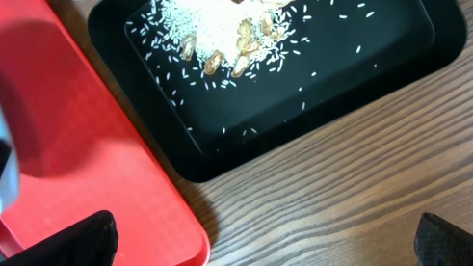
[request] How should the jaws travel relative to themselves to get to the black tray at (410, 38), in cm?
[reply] Right 11.9 cm / up 2.0 cm / forward 19.0 cm.
